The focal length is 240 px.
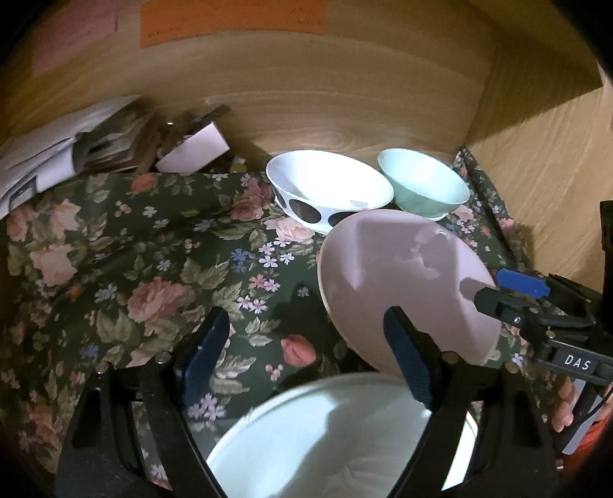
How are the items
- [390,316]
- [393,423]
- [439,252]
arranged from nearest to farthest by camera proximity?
[390,316] → [393,423] → [439,252]

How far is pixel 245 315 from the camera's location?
18.1 cm

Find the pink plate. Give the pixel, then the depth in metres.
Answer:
(402, 287), 0.200 metres

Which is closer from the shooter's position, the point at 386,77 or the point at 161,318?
the point at 161,318

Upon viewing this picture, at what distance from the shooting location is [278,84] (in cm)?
22.5

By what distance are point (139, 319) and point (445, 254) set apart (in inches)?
11.28

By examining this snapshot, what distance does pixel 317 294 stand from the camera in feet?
0.658

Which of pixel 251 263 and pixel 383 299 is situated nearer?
pixel 383 299

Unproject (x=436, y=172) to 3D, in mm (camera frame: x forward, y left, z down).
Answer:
(323, -210, -118)

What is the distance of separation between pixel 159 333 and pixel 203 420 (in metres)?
0.081

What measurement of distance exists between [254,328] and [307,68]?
0.279m

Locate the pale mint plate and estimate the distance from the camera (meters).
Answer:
[326, 440], 0.120 meters

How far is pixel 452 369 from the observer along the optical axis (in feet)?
0.200

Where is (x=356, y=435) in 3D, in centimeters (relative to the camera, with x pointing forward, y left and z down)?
(12.3, -3.5, 13.3)

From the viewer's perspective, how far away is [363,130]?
11.90 inches

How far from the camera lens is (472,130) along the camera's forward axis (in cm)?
32.1

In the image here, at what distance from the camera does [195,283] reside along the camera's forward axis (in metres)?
0.193

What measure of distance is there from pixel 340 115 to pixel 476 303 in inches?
10.66

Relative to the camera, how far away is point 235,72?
7.84 inches
